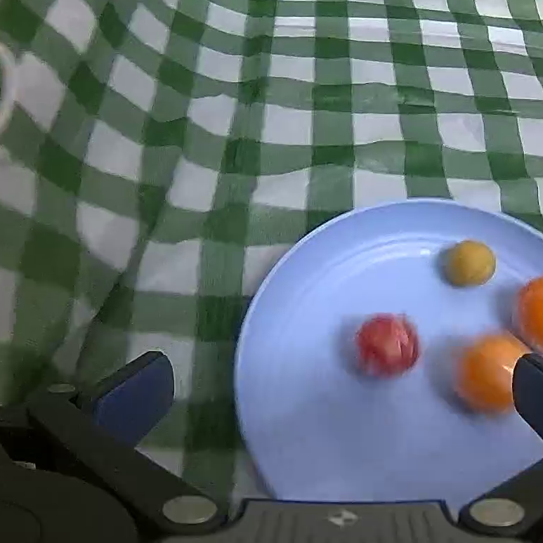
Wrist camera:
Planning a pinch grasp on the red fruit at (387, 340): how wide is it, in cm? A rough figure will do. 3 cm
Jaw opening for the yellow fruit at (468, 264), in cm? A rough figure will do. 3 cm
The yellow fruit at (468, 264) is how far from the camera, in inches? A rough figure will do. 11 in
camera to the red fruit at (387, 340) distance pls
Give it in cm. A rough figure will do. 24 cm
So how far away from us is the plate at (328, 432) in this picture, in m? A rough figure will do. 0.23 m
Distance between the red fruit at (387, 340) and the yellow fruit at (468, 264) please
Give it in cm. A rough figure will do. 7 cm
